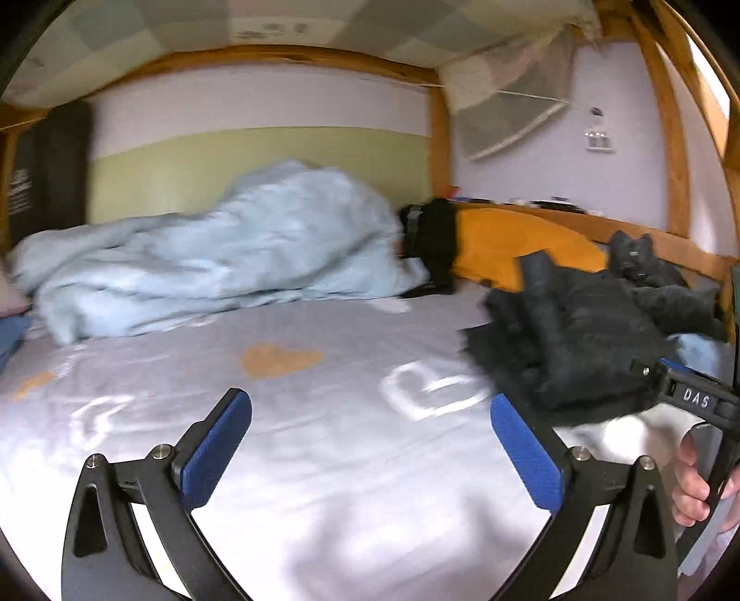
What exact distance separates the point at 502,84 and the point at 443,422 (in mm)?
1032

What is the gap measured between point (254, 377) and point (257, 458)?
0.521 ft

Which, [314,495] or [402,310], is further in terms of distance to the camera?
[402,310]

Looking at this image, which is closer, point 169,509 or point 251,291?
point 169,509

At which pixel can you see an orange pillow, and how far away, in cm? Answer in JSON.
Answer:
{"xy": [518, 245], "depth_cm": 66.8}

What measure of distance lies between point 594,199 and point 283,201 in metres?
0.874

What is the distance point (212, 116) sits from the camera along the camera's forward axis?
2.342 feet

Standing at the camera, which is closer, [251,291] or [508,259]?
[251,291]

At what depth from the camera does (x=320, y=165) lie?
0.948 metres

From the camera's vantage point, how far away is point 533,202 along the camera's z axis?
2.449 ft

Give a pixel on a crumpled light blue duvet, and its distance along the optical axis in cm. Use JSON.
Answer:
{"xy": [208, 259], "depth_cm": 57.7}

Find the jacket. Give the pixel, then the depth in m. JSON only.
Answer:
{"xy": [569, 338], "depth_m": 0.232}

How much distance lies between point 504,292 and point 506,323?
0.153 feet

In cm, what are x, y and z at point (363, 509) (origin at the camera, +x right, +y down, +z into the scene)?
(-0.5, 17.2, 19.7)

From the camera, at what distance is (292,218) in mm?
621

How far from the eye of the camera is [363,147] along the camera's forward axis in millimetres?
993

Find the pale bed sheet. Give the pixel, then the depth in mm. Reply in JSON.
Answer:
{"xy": [301, 439], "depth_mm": 277}

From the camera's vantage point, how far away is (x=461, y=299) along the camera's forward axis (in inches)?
26.85

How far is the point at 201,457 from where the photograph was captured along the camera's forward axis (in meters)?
0.064

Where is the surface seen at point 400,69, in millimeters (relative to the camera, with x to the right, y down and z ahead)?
(133, -1012, 884)

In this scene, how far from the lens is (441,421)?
295mm
